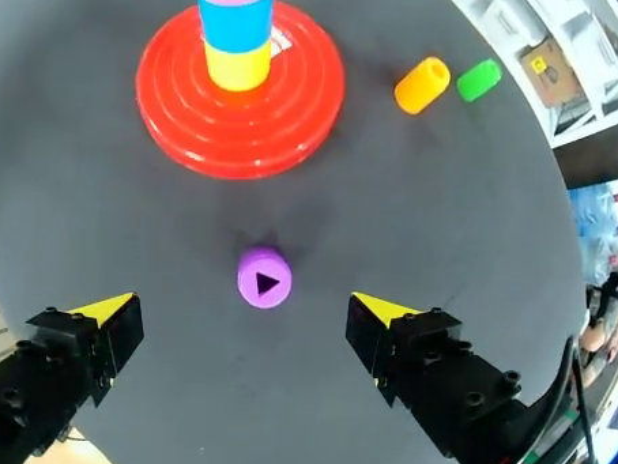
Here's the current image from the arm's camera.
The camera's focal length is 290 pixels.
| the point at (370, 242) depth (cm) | 23.0 |
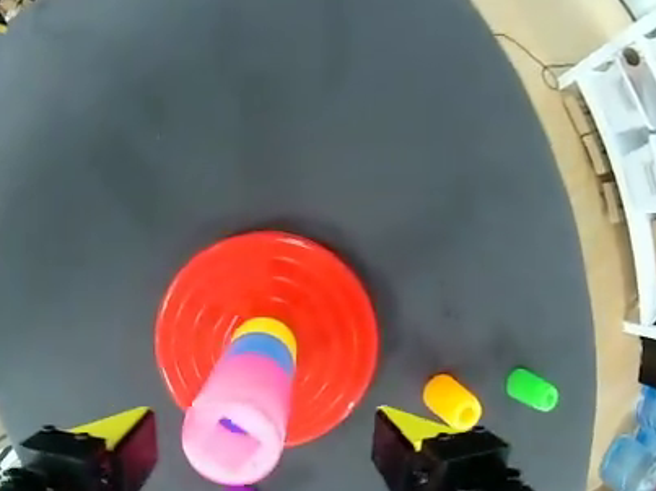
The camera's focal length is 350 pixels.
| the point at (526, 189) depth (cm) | 28.8 |
